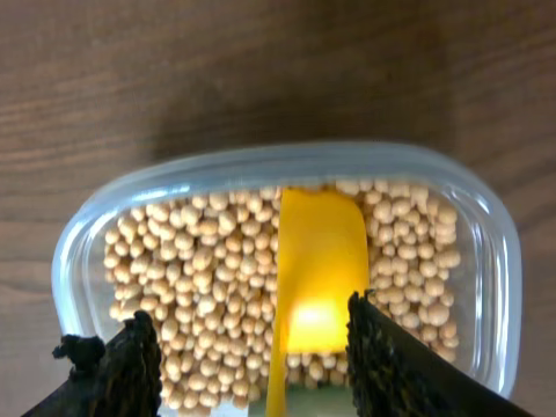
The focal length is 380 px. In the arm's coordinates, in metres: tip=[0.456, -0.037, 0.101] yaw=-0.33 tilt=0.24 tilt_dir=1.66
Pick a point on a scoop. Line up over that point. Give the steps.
Scoop: pixel (321, 270)
Where the gripper would land: (253, 268)
Error right in the picture ~ 0.025 m
Error up in the picture ~ 0.004 m
Picture right, in the arm's axes = (cos(yaw), sin(yaw)) = (cos(-0.33), sin(-0.33)) = (0.946, -0.324)
Picture up, in the arm's axes = (-sin(yaw), cos(yaw)) = (0.324, 0.946)
Move = error right * picture right + error up * picture up = 0.025 * (0.946, -0.324) + 0.004 * (0.324, 0.946) = (0.025, -0.004) m
Goal = tip + move = (0.456, -0.037) + (0.025, -0.004) = (0.481, -0.041) m
Distance to move = sqrt(0.025**2 + (-0.004)**2) = 0.025 m
Lined up before the move (within 0.02 m)? 0.025 >= 0.02, so no
